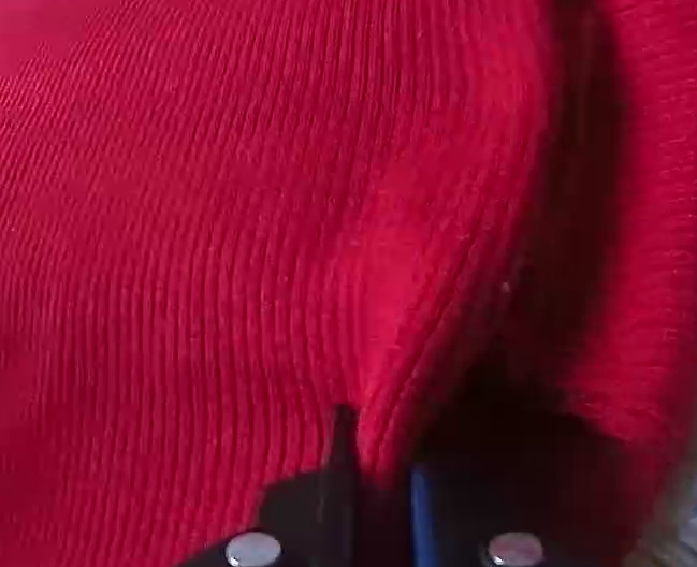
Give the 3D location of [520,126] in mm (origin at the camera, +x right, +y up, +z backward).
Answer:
(34, 31, -124)

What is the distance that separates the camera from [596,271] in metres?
0.121

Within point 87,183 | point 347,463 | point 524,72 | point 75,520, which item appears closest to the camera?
point 347,463

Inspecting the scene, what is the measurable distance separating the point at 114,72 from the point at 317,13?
69 millimetres

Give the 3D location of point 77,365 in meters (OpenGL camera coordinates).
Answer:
(-0.070, -0.021, -0.160)

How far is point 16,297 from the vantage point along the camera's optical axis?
17.2 centimetres

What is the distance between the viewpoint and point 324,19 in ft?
0.528

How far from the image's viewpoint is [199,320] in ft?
0.488

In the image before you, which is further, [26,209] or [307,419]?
[26,209]

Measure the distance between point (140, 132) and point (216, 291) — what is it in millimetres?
57

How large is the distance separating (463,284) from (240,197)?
6.3cm

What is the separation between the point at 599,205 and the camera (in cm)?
12.5

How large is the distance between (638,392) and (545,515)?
2.9 centimetres

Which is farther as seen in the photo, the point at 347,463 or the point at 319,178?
the point at 319,178

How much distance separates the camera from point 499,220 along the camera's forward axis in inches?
4.66

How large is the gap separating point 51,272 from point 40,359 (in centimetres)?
2.4

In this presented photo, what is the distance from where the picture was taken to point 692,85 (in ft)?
0.398

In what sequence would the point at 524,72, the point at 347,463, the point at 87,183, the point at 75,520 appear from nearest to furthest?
the point at 347,463
the point at 524,72
the point at 75,520
the point at 87,183

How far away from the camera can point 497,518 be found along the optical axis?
3.44 inches

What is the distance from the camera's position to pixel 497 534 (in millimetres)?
83

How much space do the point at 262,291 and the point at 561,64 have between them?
0.268ft

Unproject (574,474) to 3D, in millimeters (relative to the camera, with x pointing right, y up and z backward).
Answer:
(42, -36, -114)
